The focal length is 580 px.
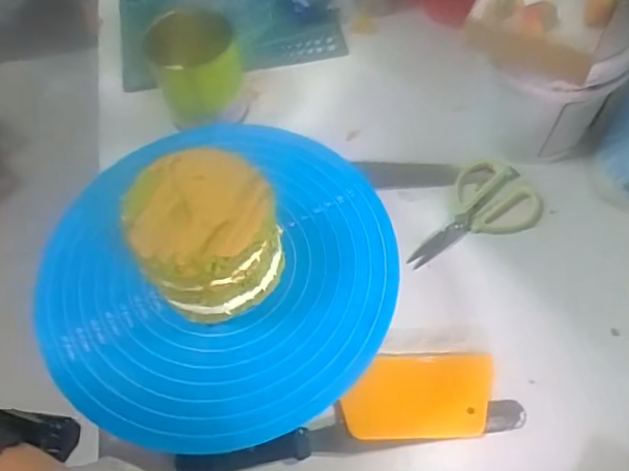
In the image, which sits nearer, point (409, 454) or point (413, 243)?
point (409, 454)

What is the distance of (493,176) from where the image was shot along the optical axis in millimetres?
675

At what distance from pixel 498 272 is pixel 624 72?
0.237 metres

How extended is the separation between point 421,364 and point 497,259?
0.490 ft

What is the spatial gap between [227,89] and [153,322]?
1.174 feet

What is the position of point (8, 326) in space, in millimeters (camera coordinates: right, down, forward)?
(-750, 225, 1481)

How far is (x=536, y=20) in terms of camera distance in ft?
1.816

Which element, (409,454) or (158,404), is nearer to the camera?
(158,404)

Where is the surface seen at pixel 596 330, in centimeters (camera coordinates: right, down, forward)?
(28.7, 9.6, 57.6)

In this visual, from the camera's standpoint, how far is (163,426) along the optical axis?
0.430 m

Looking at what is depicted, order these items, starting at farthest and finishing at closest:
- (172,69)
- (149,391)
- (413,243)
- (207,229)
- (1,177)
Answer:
(1,177) → (172,69) → (413,243) → (149,391) → (207,229)

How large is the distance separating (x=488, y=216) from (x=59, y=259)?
0.432 meters

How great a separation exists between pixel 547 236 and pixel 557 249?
1.8 cm

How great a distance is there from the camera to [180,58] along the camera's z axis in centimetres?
70.0

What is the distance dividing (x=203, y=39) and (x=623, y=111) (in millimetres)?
486

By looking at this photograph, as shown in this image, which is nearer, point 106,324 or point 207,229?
point 207,229

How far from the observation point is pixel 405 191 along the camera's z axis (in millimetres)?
675

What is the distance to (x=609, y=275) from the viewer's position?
1.982ft

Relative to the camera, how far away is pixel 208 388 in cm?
44.1

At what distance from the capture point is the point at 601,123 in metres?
0.660

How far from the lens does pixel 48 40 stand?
5.380 feet

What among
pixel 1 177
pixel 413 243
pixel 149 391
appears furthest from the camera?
pixel 1 177

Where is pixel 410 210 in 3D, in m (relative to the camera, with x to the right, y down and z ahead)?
(0.109, -0.029, 0.657)
